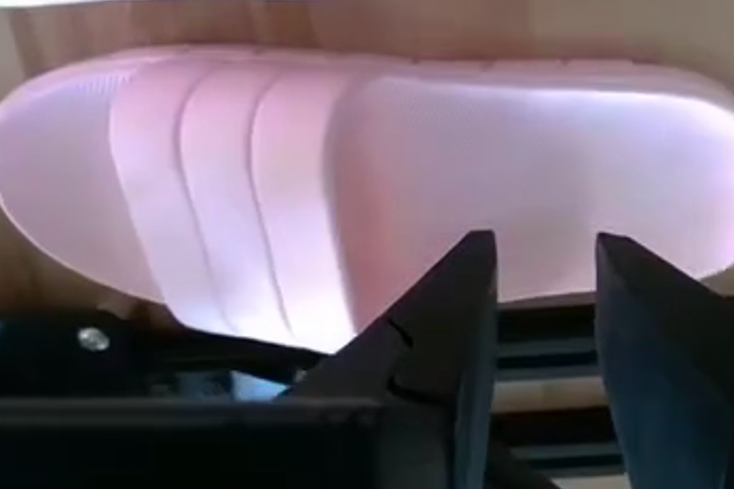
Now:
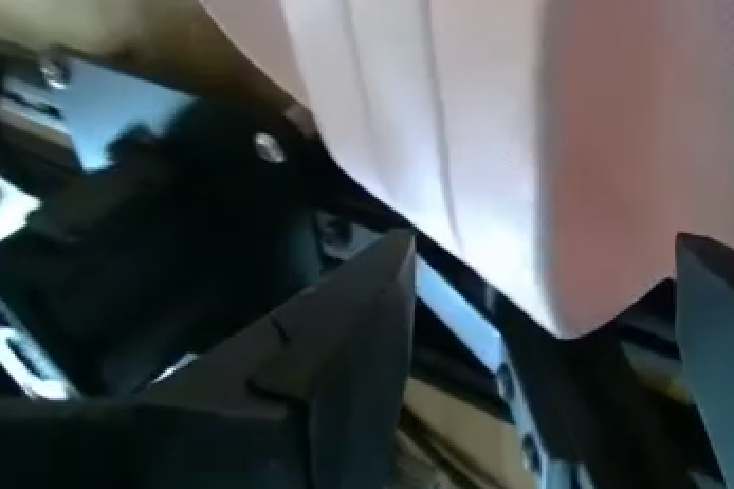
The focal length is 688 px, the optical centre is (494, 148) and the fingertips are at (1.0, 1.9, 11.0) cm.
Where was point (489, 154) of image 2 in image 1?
[301, 263]
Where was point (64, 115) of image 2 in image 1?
out of view
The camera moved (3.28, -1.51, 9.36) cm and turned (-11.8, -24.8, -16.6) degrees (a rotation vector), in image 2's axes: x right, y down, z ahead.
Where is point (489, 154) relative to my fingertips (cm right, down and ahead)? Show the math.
Same point in image 1: (301, 263)
Lens distortion: small
With the camera's turn undone = (301, 263) rotated by (11.8, 24.8, 16.6) degrees = (598, 104)
Parallax in x = 598 − 489 = 109 px
Pixels from centre = 598 − 494 = 104 px
Depth = (focal length × move right − pixels from centre × move ahead) ÷ parallax = (688 × 3.28 − 104 × 9.36) ÷ 109 = (2256.64 − 973.44) ÷ 109 = 1283.2 ÷ 109 = 11.8 cm
Right of the camera = (x − centre x) × depth ÷ focal length = (489 − 494) × 11.8 ÷ 688 = -0.1 cm
Down from the camera = (y − centre y) × depth ÷ focal length = (154 − 148) × 11.8 ÷ 688 = 0.1 cm
Offset = (right, down, depth) − fingertips = (-0.1, 0.1, 11.8) − (1.0, 1.9, 11.0) = (-1.1, -1.8, 0.8) cm
Between the fingers? maybe
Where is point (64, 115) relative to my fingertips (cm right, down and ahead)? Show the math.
Same point in image 1: out of view, so can't triangulate
Estimated depth ≈ 26.2 cm
Right of the camera ≈ -16.6 cm
Down from the camera ≈ -1.3 cm
Offset = (right, down, depth) − fingertips = (-16.6, -1.3, 26.2) − (1.0, 1.9, 11.0) = (-17.6, -3.2, 15.2) cm
Between the fingers? no
